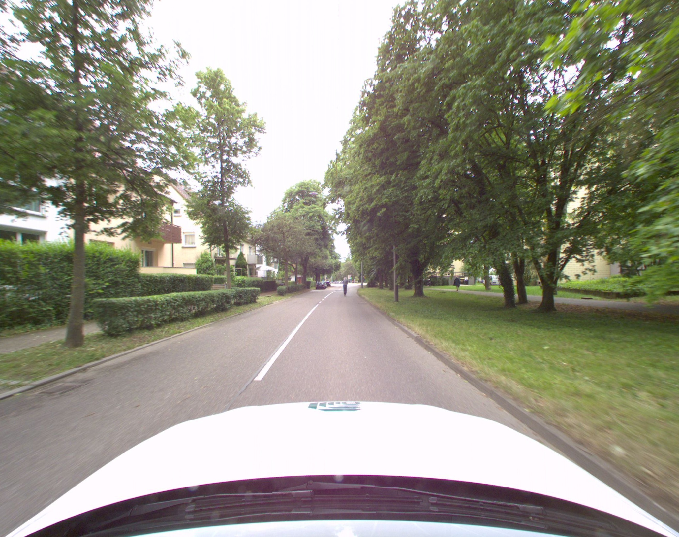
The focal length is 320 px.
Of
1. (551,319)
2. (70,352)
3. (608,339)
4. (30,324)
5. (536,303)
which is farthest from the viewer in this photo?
(536,303)

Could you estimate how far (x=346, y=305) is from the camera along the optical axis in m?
19.3

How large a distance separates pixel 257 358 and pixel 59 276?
7.95m

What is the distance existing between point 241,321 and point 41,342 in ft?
19.2

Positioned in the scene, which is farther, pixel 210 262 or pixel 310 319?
pixel 210 262

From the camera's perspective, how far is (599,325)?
30.8 feet

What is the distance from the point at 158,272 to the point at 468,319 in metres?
15.9

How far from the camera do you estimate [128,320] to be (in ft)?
26.4

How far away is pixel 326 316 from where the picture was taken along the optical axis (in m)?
13.6

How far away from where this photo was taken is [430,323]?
9.65 meters

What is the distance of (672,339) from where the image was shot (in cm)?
731

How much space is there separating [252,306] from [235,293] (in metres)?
1.93

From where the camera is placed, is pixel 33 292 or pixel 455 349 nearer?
pixel 455 349

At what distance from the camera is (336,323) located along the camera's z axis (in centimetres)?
1124

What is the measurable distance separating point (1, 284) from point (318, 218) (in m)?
44.8

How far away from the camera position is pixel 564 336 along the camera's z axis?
772 centimetres

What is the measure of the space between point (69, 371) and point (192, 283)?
14175 millimetres

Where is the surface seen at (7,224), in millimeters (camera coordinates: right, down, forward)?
(-11610, -1519, 10854)

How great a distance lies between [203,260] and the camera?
29.5 metres

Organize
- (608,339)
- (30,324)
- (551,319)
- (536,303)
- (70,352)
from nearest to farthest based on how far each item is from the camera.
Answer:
1. (70,352)
2. (608,339)
3. (30,324)
4. (551,319)
5. (536,303)

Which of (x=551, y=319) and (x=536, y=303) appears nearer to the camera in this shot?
(x=551, y=319)

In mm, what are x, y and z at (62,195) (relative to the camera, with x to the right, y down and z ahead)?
(-5685, -1480, 6435)

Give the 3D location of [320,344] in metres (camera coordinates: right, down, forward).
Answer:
(-0.47, 1.80, 7.63)
